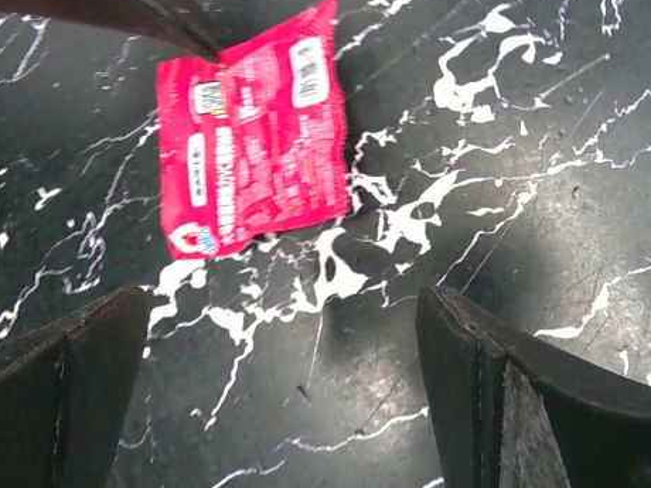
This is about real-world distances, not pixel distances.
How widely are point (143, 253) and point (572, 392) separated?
20.8cm

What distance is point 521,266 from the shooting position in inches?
7.93

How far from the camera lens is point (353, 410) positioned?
220mm

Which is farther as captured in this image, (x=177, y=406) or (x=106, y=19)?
(x=177, y=406)

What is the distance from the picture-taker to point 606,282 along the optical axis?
0.193 m

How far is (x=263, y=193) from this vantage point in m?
0.201

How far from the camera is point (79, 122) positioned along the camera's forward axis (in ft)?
0.850

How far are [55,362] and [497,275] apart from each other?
0.155 m

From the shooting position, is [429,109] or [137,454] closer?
[429,109]

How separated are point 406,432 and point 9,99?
24.5cm

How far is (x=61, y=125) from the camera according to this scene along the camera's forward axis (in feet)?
0.860

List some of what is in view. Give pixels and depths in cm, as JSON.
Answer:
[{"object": "packet", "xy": [256, 143], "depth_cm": 20.2}]

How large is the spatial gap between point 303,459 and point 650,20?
0.205m

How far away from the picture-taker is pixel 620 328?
192 mm

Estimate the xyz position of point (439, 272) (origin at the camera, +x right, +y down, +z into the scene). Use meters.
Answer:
(0.043, 0.011, 0.210)

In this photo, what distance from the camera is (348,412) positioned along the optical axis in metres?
0.220

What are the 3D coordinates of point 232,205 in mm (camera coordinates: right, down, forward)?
(-37, -15, 220)

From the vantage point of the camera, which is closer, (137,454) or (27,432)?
(27,432)
